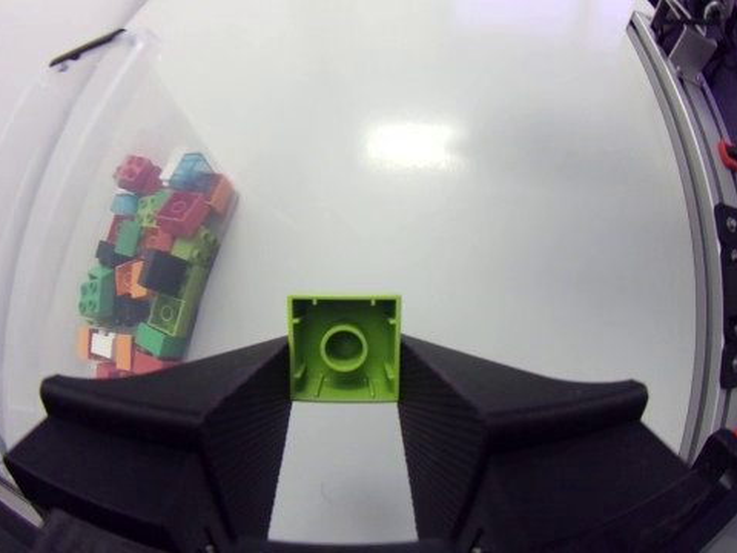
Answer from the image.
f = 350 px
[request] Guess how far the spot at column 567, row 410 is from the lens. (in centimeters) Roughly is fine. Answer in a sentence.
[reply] It's 4 centimetres away.
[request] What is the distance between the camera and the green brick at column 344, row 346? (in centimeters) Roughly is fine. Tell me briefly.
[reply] 11 centimetres, roughly.
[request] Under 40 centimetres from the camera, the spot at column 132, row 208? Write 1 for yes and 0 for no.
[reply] 1
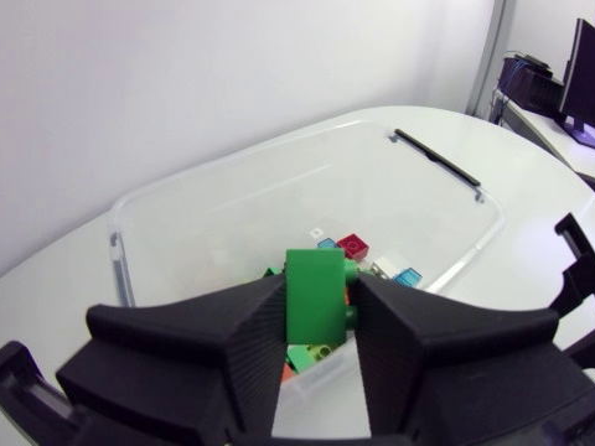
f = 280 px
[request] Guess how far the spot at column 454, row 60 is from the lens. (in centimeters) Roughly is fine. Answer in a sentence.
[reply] It's 91 centimetres away.
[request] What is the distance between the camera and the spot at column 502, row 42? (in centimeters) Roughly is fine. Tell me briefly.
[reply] 56 centimetres, roughly.
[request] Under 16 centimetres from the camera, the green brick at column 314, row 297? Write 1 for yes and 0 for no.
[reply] 1
